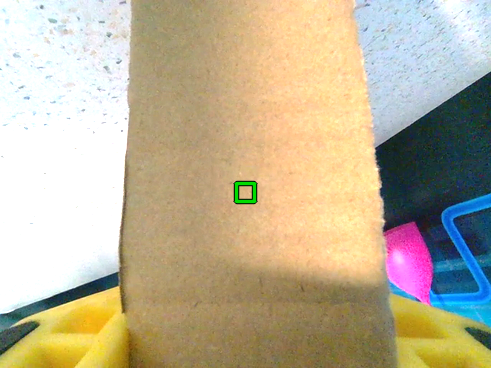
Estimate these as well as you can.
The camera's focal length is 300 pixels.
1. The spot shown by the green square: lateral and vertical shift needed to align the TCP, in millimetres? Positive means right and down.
-1, -44
